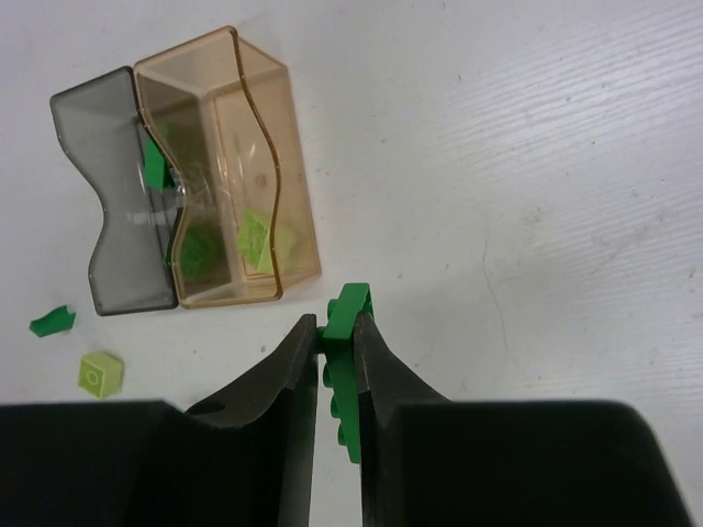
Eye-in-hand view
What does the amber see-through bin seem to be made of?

It seems to be made of clear, tinted plastic.

How much more depth does pixel (514, 346) have than the long dark green plastic brick at pixel (352, 307) in cm?

12.7

How far apart, point to point, are the small lime square brick at pixel (99, 373) and the long dark green plastic brick at pixel (352, 307) in cm?

34.2

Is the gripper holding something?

Yes, it is.

Which of pixel (519, 235) and pixel (115, 423) is the camera farther from?

pixel (519, 235)

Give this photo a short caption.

Gripper with toy bricks near a clear container

